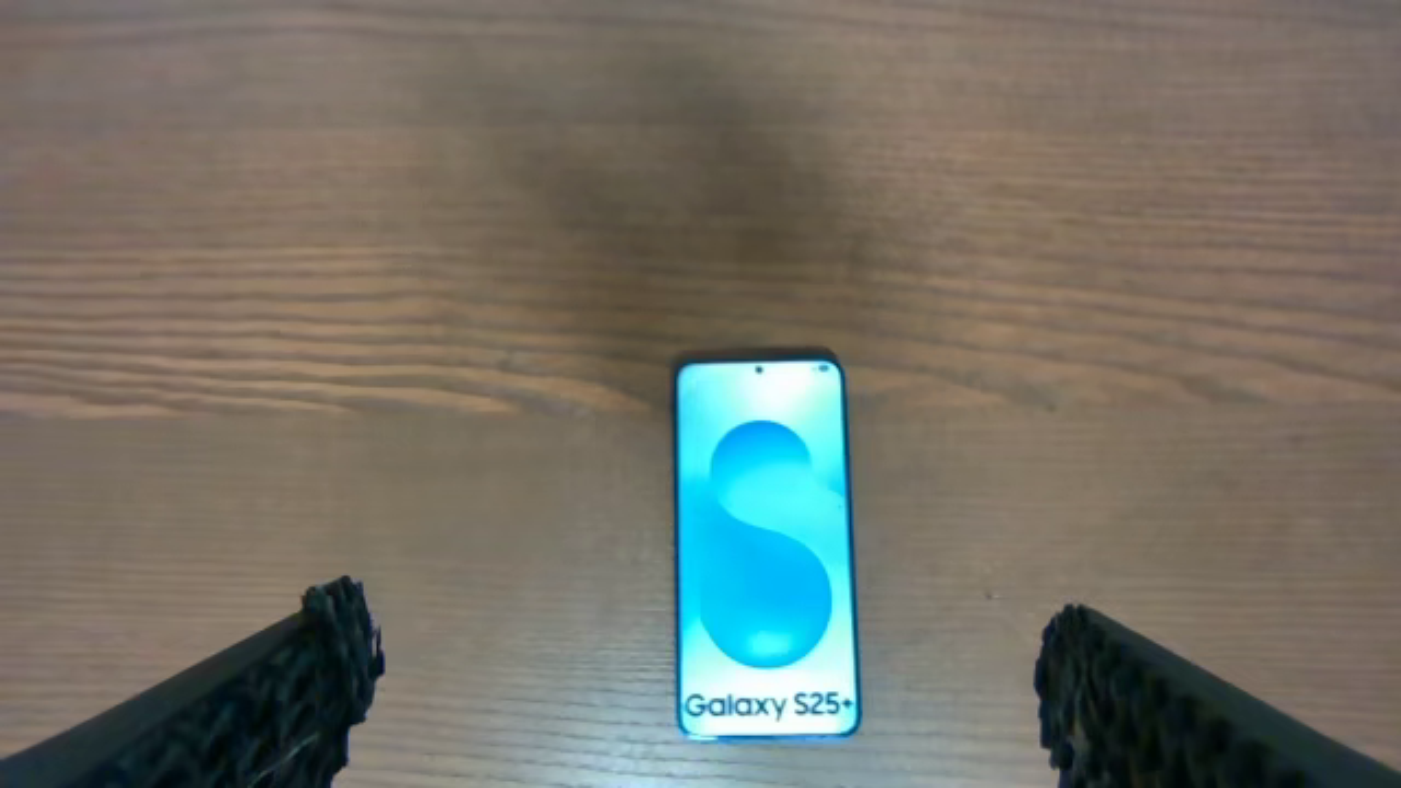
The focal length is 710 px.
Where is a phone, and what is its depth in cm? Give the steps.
Pixel: (767, 568)
Edge pixels: (678, 545), (853, 541)
Apparent span = sqrt((853 - 678)^2 + (545 - 541)^2) = 175 px
Physical span: about 7.4 cm
Distance from the camera = focal length * physical span / apparent span = 710 * 7.4 / 175 = 30.0 cm
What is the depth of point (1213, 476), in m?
0.31
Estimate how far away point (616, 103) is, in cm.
34.8
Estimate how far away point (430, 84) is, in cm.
35.2
